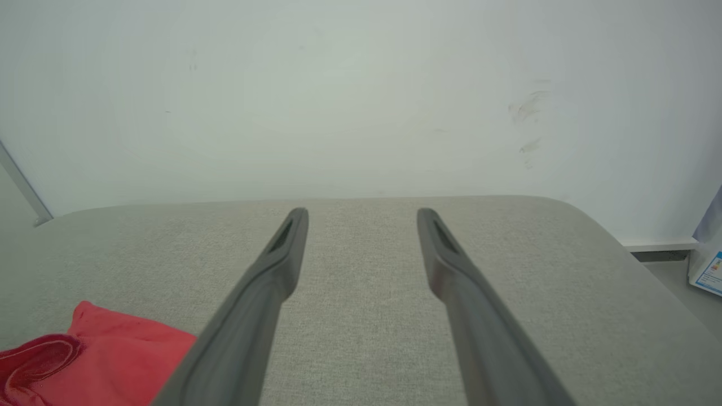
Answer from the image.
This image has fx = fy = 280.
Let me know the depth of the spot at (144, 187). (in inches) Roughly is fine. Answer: Its depth is about 31 in.
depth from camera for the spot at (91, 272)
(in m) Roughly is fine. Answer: It's about 0.38 m away.
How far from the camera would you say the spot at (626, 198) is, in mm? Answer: It's roughly 653 mm from the lens.
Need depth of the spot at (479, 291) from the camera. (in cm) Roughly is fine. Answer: 7 cm.
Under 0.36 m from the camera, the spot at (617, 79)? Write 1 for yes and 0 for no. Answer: 0
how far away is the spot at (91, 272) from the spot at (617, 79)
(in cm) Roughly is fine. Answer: Estimated: 99 cm.
